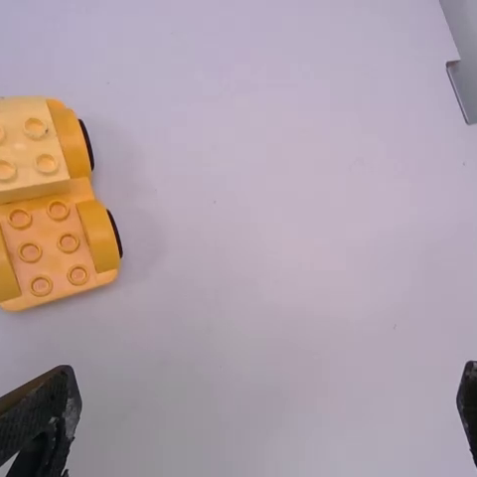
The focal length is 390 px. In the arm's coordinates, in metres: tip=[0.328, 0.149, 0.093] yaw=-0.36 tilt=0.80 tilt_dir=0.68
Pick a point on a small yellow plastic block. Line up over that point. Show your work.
Small yellow plastic block: at (20, 158)
Where the gripper would land: (158, 355)
Offset right in the picture ≈ -0.069 m
Offset up in the picture ≈ 0.084 m
Picture right, in the arm's axes = (cos(yaw), sin(yaw)) = (cos(-0.36), sin(-0.36)) = (0.936, -0.352)
Picture up, in the arm's axes = (-sin(yaw), cos(yaw)) = (0.352, 0.936)
Move = offset right × picture right + offset up × picture up = -0.069 × (0.936, -0.352) + 0.084 × (0.352, 0.936) = (-0.035, 0.103) m
New position = tip + move = (0.328, 0.149) + (-0.035, 0.103) = (0.293, 0.252) m
Length of the move = √((-0.035)² + 0.103²) = 0.109 m
Lined up to begin with (within 0.02 m)? 0.109 ≥ 0.02, so no
